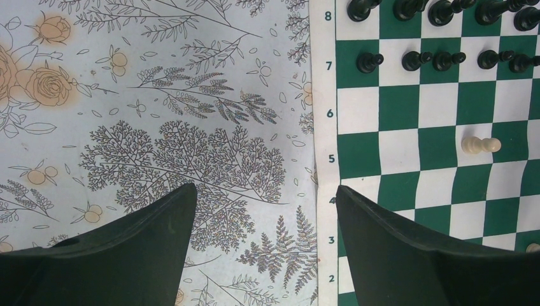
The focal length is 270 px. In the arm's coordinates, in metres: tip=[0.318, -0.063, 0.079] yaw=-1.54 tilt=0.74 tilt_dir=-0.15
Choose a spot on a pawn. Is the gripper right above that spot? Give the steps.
Pawn: at (475, 145)
Going straight down, the gripper lands at: (254, 166)
Error right in the image ≈ 0.194 m
Error up in the image ≈ 0.015 m
Image right, in the arm's axes = (cos(yaw), sin(yaw)) = (cos(-1.54), sin(-1.54)) = (0.031, -1.000)
Image up, in the arm's axes = (-sin(yaw), cos(yaw)) = (1.000, 0.031)
Move = error right × image right + error up × image up = 0.194 × (0.031, -1.000) + 0.015 × (1.000, 0.031) = (0.021, -0.194) m
Target = tip + move = (0.318, -0.063) + (0.021, -0.194) = (0.339, -0.257) m
Length of the move = √(0.021² + (-0.194)²) = 0.195 m
Lined up (within 0.02 m)? 0.195 ≥ 0.02, so no
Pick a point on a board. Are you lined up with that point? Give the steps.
Board: at (396, 116)
Going straight down, the gripper lands at: (254, 166)
Error right in the image ≈ 0.121 m
Error up in the image ≈ 0.039 m
Image right, in the arm's axes = (cos(yaw), sin(yaw)) = (cos(-1.54), sin(-1.54)) = (0.031, -1.000)
Image up, in the arm's axes = (-sin(yaw), cos(yaw)) = (1.000, 0.031)
Move = error right × image right + error up × image up = 0.121 × (0.031, -1.000) + 0.039 × (1.000, 0.031) = (0.043, -0.120) m
Target = tip + move = (0.318, -0.063) + (0.043, -0.120) = (0.361, -0.183) m
Length of the move = √(0.043² + (-0.120)²) = 0.127 m
Lined up (within 0.02 m)? 0.127 ≥ 0.02, so no
